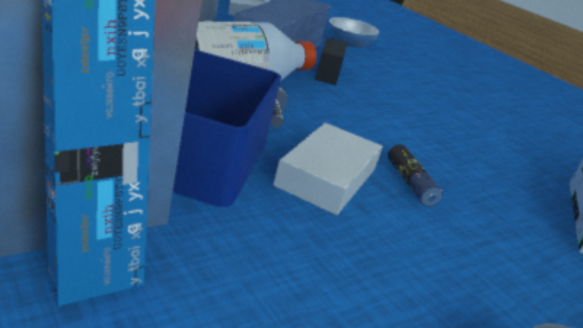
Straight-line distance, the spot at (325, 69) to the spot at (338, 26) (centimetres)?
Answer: ~15.6 cm.
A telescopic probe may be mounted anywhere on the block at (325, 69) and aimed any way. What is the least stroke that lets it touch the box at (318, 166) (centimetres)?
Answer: ~15.6 cm.
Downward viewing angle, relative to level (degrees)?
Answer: ~29 deg.
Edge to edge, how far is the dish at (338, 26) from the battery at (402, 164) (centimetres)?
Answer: ~29.5 cm.
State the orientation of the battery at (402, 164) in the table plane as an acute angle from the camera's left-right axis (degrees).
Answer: ~75 deg.
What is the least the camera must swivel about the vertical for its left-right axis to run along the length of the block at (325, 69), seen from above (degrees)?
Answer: ~81 deg.
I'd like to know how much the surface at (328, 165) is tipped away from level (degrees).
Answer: ~0 deg.
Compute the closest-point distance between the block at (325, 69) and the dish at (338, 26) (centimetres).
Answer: ~8.7 cm.
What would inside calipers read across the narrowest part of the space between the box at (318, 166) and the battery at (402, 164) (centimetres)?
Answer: ~1.6 cm.
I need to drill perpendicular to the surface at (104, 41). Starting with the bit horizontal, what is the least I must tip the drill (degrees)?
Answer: ~11 deg.
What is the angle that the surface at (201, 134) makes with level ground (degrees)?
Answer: ~90 deg.
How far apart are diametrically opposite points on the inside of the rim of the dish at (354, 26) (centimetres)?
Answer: ~6.1 cm.
